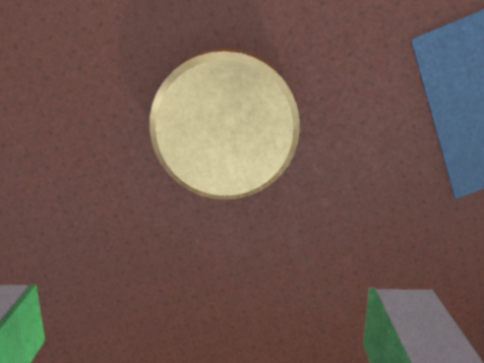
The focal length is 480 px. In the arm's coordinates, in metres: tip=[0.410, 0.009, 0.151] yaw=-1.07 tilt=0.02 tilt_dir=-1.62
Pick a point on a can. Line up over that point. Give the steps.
Can: pixel (225, 124)
Where the gripper would land: (222, 146)
Offset right in the picture ≈ 0.001 m
Offset up in the picture ≈ 0.013 m
Picture right, in the arm's axes = (cos(yaw), sin(yaw)) = (cos(-1.07), sin(-1.07)) = (0.480, -0.877)
Picture up, in the arm's axes = (-sin(yaw), cos(yaw)) = (0.877, 0.480)
Move = offset right * picture right + offset up * picture up = 0.001 * (0.480, -0.877) + 0.013 * (0.877, 0.480) = (0.012, 0.005) m
Goal = tip + move = (0.410, 0.009) + (0.012, 0.005) = (0.422, 0.014) m
Length of the move = sqrt(0.012^2 + 0.005^2) = 0.013 m
Lined up before the move (within 0.02 m)? 0.013 < 0.02, so yes
